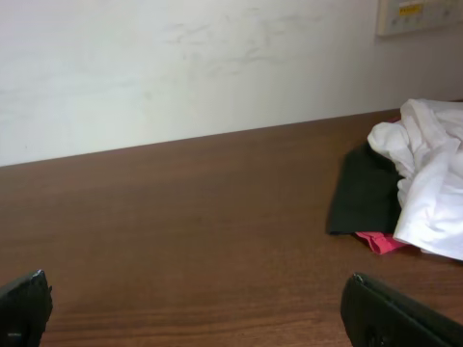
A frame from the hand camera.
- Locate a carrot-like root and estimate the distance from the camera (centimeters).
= Not in frame
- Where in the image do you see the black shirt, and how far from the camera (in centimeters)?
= (367, 189), 39.1 centimeters
